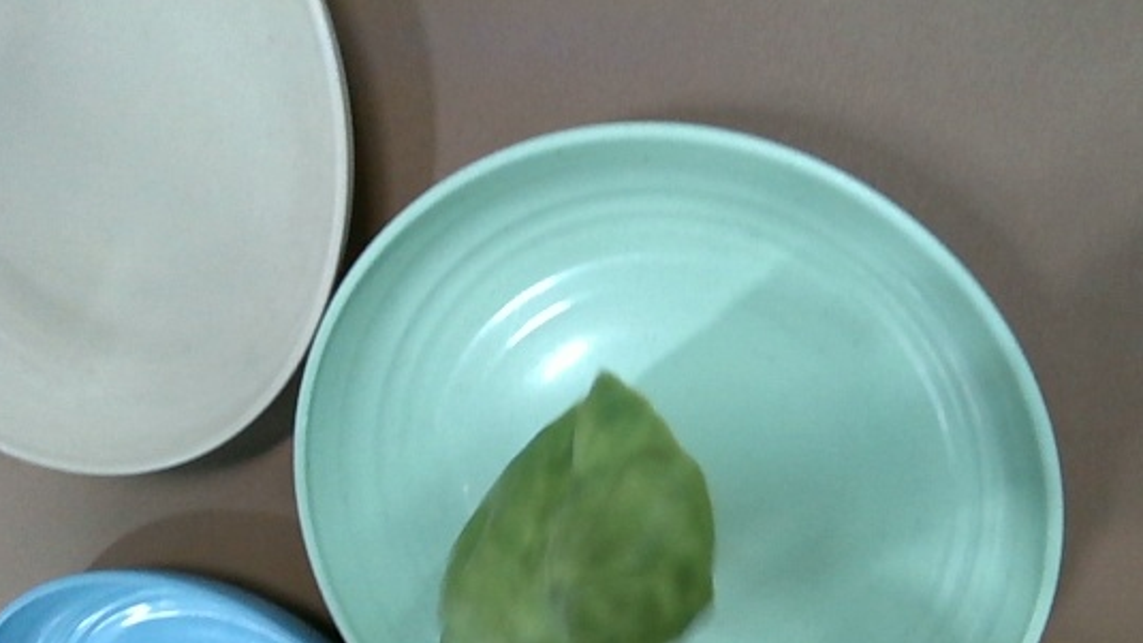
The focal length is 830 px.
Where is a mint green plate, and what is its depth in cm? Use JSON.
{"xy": [840, 377], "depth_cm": 19.6}
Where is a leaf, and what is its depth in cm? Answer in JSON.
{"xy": [580, 562], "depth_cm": 14.9}
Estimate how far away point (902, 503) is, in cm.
19.9
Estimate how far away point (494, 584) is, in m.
0.160
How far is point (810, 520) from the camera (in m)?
0.210
